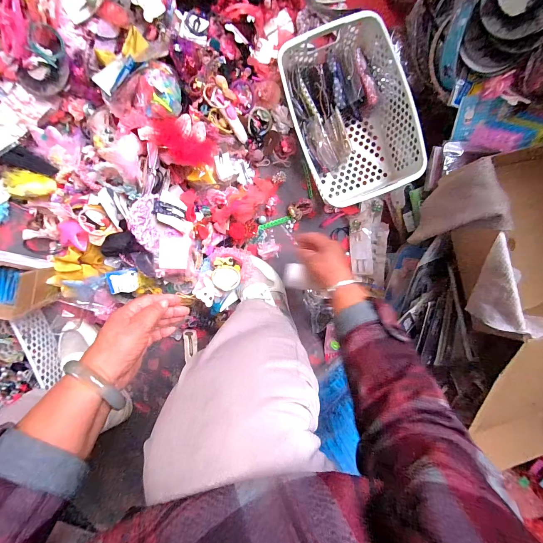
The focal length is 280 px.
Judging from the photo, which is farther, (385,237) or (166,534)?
(385,237)

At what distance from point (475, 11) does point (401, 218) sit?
1.037 feet

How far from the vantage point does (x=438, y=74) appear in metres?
0.474

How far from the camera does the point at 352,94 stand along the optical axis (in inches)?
20.95

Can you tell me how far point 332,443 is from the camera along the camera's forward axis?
49.8 cm

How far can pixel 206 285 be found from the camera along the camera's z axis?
1.713 feet

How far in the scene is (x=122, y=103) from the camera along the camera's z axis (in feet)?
1.474

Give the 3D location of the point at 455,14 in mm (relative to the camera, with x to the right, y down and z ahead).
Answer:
(277, -386, 422)

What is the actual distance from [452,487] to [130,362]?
30.1 cm

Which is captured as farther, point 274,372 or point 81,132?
point 81,132

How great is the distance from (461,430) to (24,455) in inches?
16.25

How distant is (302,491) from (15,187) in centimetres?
66.1

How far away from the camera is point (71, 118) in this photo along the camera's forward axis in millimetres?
528

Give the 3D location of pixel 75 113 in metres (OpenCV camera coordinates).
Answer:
(-0.366, -0.294, 0.523)

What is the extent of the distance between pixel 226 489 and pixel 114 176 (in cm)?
53.0

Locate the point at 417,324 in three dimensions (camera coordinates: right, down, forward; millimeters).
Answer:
(284, 104, 545)

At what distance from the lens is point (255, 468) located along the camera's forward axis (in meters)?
0.174

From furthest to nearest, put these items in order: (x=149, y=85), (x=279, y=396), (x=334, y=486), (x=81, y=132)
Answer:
(x=81, y=132)
(x=149, y=85)
(x=279, y=396)
(x=334, y=486)

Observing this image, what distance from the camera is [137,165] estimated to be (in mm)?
482

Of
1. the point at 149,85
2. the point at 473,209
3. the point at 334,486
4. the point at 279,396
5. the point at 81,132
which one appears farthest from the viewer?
the point at 81,132

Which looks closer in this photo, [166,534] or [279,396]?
[166,534]

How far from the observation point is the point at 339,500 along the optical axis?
143mm

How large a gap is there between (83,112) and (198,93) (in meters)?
0.216
